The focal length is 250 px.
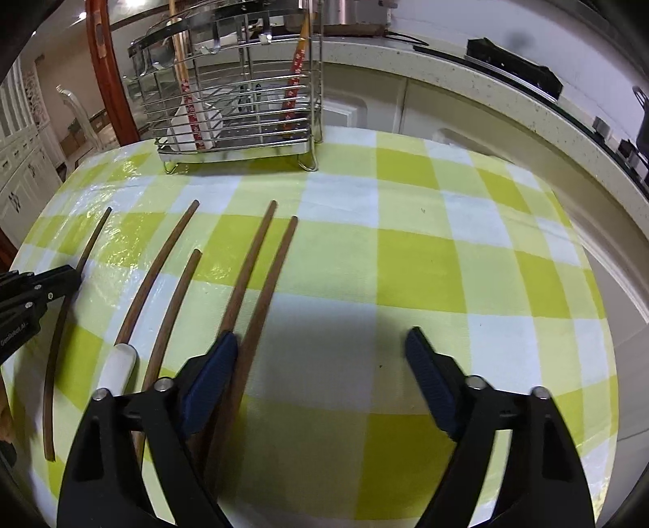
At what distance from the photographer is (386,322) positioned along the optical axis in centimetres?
12.8

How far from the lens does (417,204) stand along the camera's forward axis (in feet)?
0.595

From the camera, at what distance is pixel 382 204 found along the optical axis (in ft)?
0.590

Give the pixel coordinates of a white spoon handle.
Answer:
(118, 366)

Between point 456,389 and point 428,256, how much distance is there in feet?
0.323

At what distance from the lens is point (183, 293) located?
0.135 metres

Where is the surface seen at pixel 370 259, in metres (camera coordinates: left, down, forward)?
(-0.027, -0.006, 0.151)

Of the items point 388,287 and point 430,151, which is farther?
point 430,151

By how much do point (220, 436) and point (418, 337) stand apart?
0.345 ft

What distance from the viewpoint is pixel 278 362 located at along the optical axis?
0.379 feet

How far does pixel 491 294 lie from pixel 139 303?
0.230 metres

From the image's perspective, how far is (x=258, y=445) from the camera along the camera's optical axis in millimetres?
91

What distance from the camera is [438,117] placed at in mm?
295

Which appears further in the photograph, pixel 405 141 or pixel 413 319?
pixel 405 141

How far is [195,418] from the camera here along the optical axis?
0.064 meters

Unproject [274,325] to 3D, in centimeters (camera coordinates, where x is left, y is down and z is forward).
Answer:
(2.7, 3.0, 12.7)

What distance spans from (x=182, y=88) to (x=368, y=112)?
31.5 centimetres

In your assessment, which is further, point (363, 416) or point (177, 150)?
point (177, 150)
